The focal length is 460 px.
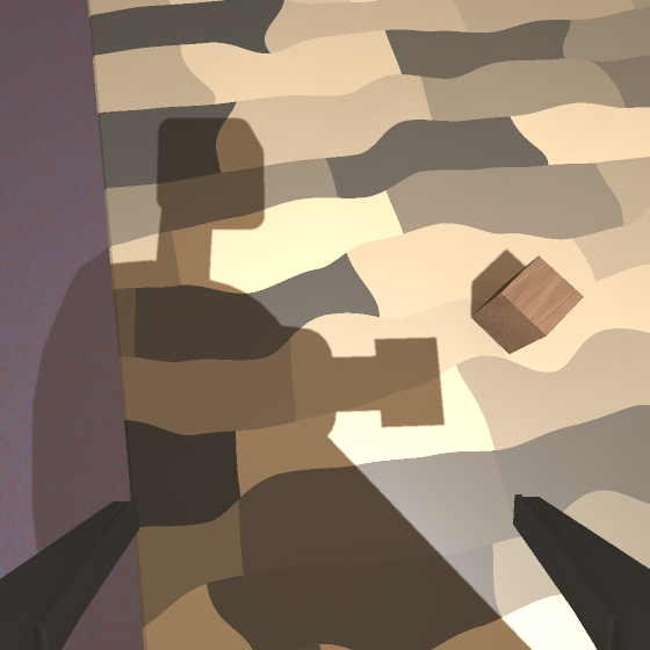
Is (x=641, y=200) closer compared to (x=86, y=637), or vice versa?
(x=641, y=200)

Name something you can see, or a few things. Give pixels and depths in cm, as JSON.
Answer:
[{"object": "block", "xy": [527, 307], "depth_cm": 20.4}]

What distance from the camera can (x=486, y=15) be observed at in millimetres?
301

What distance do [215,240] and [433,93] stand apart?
161 mm

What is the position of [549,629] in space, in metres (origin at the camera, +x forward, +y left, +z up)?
(0.201, -0.098, -0.133)

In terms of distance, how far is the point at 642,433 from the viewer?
229 mm

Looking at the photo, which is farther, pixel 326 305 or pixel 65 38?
pixel 65 38

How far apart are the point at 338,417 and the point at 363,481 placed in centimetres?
3.1

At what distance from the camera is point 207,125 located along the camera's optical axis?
26.3cm

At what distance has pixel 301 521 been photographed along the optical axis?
0.679ft

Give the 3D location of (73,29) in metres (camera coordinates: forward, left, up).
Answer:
(1.204, 0.656, 0.771)

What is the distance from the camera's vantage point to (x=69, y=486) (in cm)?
89.4

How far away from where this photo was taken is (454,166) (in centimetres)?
26.6

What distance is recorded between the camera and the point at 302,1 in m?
0.294

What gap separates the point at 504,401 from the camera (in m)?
0.229

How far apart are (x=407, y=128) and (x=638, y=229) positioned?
0.472 ft

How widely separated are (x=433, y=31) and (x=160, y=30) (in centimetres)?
17.0

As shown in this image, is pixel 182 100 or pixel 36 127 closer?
pixel 182 100
